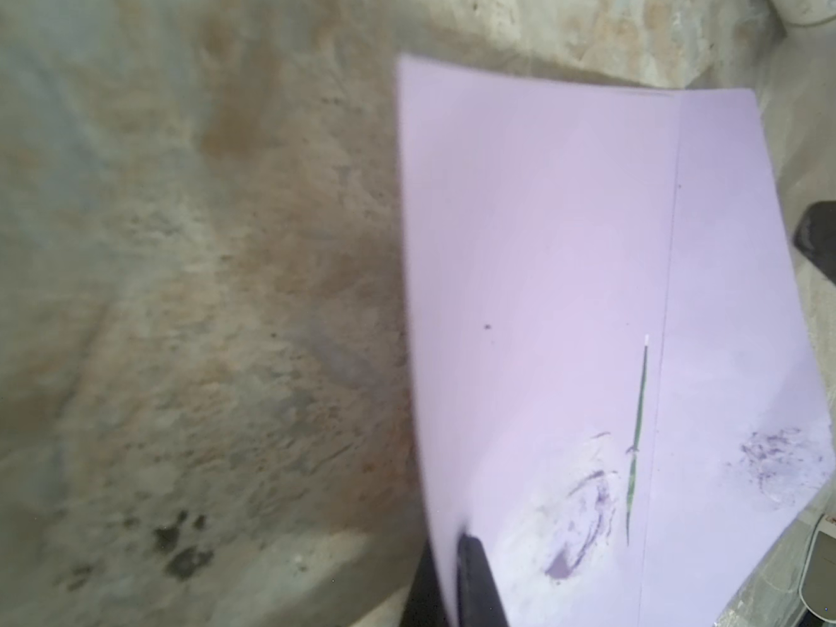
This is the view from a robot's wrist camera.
How should I move, left or right, to get my gripper in line with the purple envelope?
(1) left
(2) right
2
i need the depth for the purple envelope
(1) 0.222 m
(2) 0.400 m
(3) 0.124 m
3
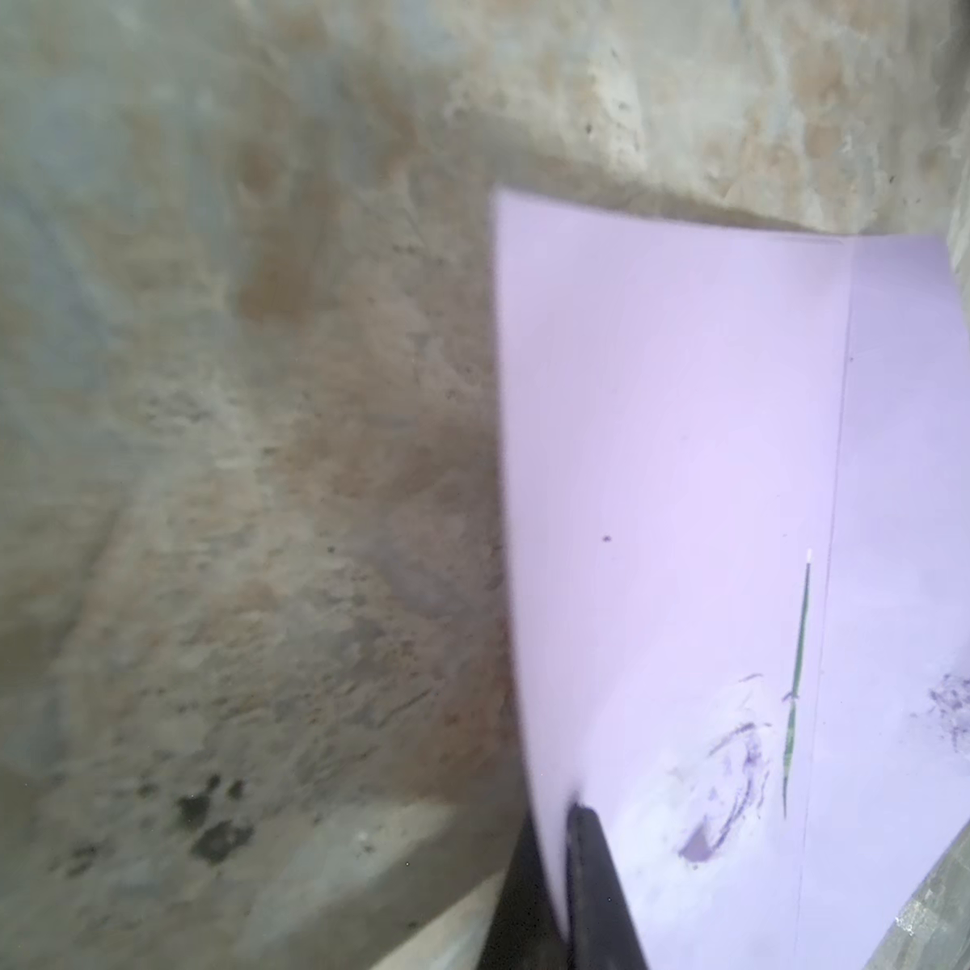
How should I move, left or right, to get my gripper in line with the purple envelope?
(1) right
(2) left
1
i need the depth for the purple envelope
(1) 0.426 m
(2) 0.125 m
(3) 0.231 m
2
